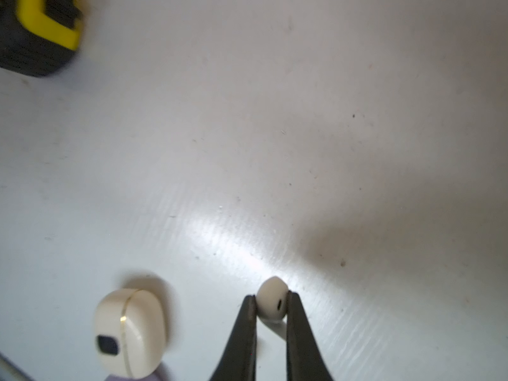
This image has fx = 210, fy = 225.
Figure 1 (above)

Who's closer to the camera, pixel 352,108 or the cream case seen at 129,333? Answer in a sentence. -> Of pixel 352,108 and the cream case seen at 129,333, the one in front from the camera's view is pixel 352,108.
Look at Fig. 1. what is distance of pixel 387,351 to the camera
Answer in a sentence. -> Seen from the camera, pixel 387,351 lies at a depth of 124mm.
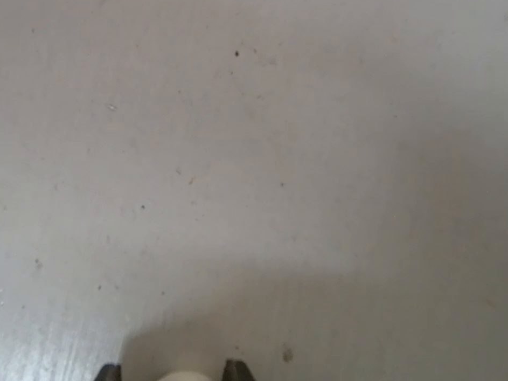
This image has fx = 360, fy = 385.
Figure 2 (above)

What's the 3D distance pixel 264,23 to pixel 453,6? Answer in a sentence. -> The estimated distance from pixel 453,6 to pixel 264,23 is 55mm.
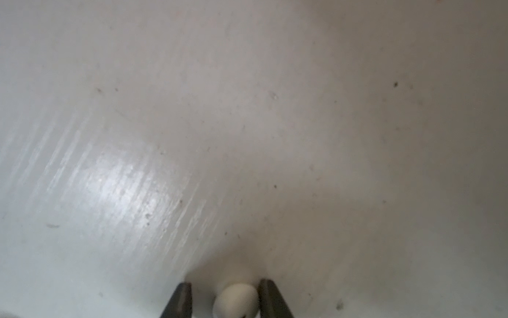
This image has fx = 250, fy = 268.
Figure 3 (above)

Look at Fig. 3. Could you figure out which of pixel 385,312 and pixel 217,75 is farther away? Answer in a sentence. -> Of pixel 385,312 and pixel 217,75, the one with the larger depth is pixel 385,312.
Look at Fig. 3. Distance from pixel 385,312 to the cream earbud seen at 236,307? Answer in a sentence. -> The 3D distance between the cream earbud seen at 236,307 and pixel 385,312 comes to 62mm.
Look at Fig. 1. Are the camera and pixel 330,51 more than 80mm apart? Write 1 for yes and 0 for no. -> 1
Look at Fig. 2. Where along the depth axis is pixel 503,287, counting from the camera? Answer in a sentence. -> Measured from the camera, pixel 503,287 is 115mm away.
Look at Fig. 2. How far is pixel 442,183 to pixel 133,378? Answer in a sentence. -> Pixel 442,183 and pixel 133,378 are 100mm apart.
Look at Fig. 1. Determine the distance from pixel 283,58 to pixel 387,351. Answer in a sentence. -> The vector from pixel 283,58 to pixel 387,351 has a length of 173mm.
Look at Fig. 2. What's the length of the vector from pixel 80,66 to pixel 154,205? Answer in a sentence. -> The 3D distance between pixel 80,66 and pixel 154,205 comes to 46mm.
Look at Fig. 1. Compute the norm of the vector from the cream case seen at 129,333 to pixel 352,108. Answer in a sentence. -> The distance separating the cream case seen at 129,333 and pixel 352,108 is roughly 185mm.
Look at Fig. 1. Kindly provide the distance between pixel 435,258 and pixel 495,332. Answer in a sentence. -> Measured in 3D, the distance from pixel 435,258 to pixel 495,332 is 49mm.
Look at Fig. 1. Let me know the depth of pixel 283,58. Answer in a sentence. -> The camera depth at pixel 283,58 is 121mm.
